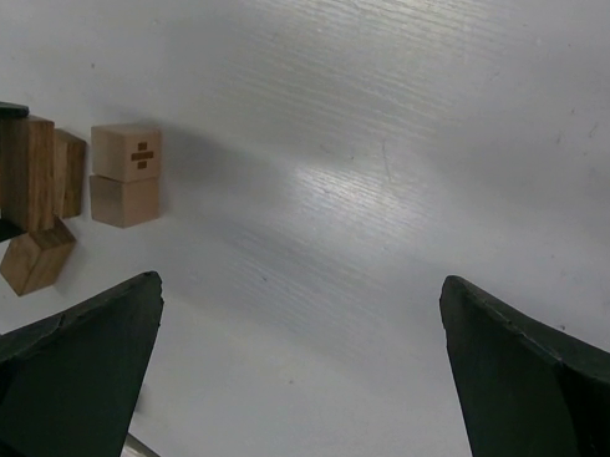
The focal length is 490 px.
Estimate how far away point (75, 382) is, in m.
0.098
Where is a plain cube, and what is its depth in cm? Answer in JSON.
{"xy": [121, 204], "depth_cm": 29.9}
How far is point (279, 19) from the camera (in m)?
0.255
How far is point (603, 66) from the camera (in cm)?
19.4
